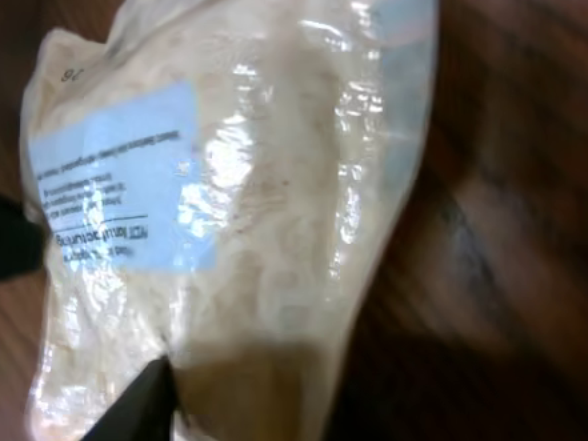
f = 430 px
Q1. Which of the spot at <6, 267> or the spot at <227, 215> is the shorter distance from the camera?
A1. spot at <227, 215>

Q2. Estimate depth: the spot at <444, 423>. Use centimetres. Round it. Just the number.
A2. 9

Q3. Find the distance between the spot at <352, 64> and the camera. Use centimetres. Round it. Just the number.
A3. 8

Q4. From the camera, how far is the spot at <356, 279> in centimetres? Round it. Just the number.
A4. 8

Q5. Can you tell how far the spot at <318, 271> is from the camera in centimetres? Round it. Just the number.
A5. 8

